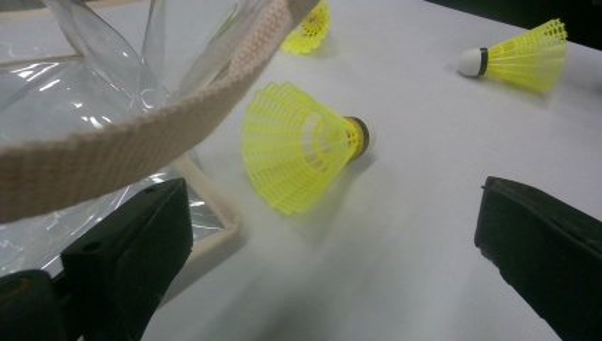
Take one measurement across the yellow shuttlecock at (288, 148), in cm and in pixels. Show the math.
True size: about 5.8 cm
Edges: (243, 125), (337, 174)
Size in pixels = sqrt((337 - 243)^2 + (174 - 125)^2) = 106 px
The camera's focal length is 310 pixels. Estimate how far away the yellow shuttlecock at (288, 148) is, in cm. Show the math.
Depth = focal length * true size / size in pixels = 310 * 5.8 / 106 = 17.0 cm
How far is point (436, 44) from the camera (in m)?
0.372
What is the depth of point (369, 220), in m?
0.167
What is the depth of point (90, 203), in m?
0.152
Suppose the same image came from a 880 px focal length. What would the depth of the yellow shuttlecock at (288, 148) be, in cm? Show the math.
Depth = focal length * true size / size in pixels = 880 * 5.8 / 106 = 48.2 cm
